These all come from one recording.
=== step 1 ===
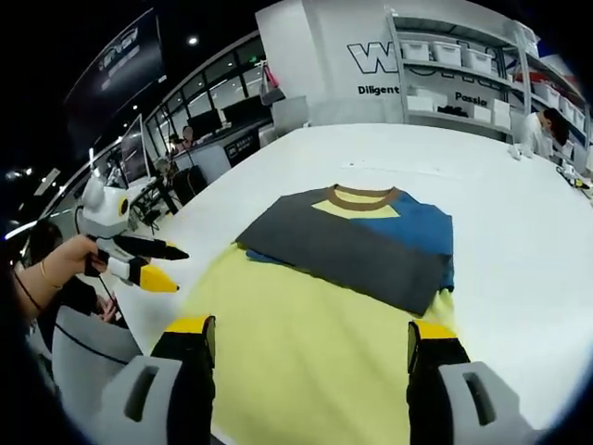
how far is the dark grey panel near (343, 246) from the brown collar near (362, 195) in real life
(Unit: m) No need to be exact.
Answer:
about 0.14 m
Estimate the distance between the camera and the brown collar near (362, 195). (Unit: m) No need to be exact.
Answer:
about 0.36 m
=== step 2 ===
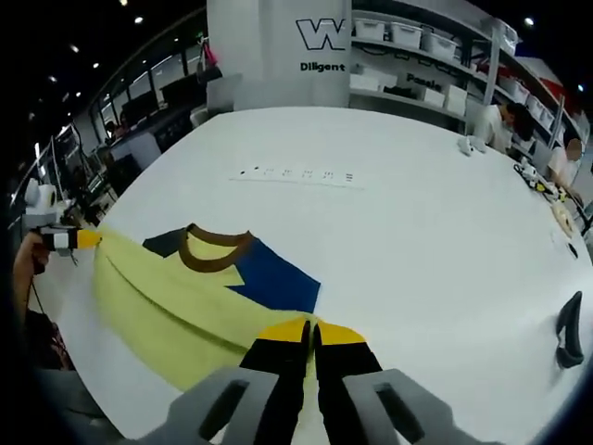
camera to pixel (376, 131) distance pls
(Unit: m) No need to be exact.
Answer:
about 0.55 m
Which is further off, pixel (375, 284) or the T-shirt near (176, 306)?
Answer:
pixel (375, 284)
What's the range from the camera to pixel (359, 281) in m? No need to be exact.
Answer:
about 0.23 m
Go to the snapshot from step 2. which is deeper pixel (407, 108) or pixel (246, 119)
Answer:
pixel (407, 108)
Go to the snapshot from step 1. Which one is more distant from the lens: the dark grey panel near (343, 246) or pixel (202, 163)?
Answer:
pixel (202, 163)
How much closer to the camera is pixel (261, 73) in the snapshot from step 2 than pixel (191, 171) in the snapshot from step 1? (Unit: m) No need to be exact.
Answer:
0.37 m
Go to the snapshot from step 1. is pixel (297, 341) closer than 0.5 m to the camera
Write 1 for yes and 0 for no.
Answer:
1
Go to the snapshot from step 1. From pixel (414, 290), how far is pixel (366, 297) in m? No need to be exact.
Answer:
about 0.06 m
